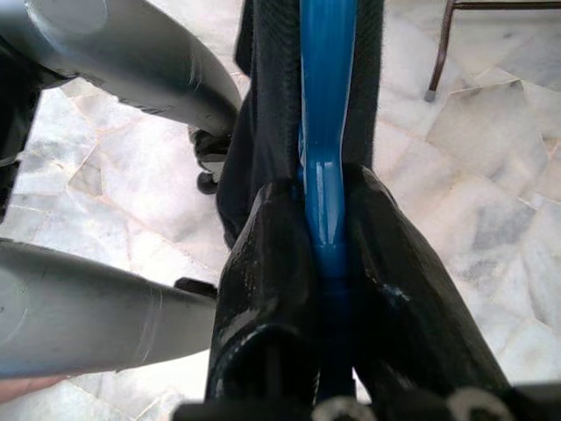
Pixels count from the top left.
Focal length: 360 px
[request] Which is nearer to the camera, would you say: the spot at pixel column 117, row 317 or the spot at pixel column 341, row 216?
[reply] Of the two, the spot at pixel column 117, row 317 and the spot at pixel column 341, row 216, the one nearest the camera is the spot at pixel column 341, row 216.
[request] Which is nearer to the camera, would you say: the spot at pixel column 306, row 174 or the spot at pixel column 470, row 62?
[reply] Of the two, the spot at pixel column 306, row 174 and the spot at pixel column 470, row 62, the one nearest the camera is the spot at pixel column 306, row 174.
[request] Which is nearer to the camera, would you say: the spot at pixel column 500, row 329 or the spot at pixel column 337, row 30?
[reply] Of the two, the spot at pixel column 500, row 329 and the spot at pixel column 337, row 30, the one nearest the camera is the spot at pixel column 337, row 30.
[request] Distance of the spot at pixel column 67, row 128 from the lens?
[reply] The distance from the camera to the spot at pixel column 67, row 128 is 957 mm.
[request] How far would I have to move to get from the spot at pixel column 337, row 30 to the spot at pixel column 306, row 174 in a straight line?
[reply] Going straight from the spot at pixel column 337, row 30 to the spot at pixel column 306, row 174 covers 27 mm.
